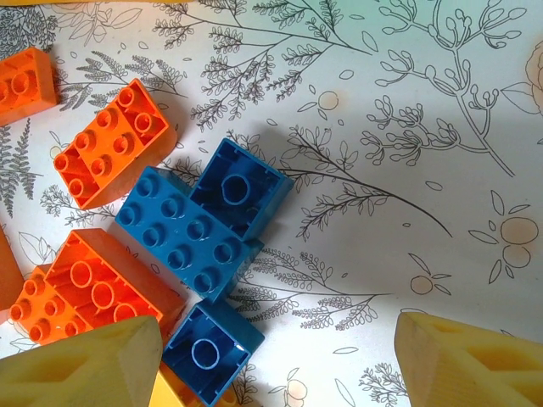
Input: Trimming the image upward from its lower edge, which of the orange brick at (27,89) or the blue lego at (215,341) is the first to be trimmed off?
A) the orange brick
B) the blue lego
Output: B
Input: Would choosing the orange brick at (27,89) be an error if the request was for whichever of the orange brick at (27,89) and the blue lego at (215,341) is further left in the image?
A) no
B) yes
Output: A
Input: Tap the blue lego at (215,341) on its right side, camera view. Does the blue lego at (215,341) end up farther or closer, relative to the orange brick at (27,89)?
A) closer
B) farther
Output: A
